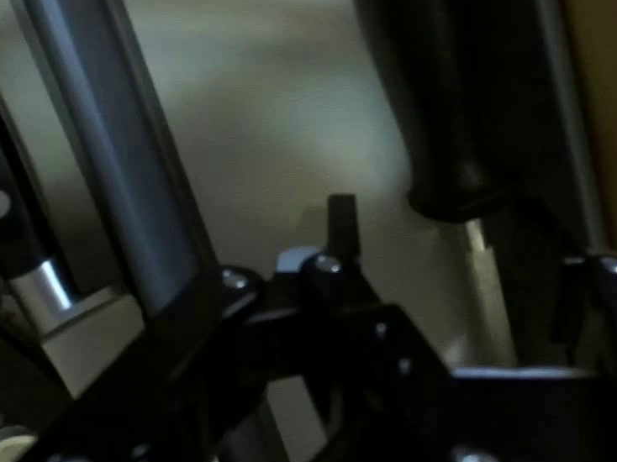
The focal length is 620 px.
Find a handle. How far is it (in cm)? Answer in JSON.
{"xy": [434, 32], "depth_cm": 16.7}
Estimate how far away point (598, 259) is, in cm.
13.9
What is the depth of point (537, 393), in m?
0.092
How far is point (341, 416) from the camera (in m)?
0.093
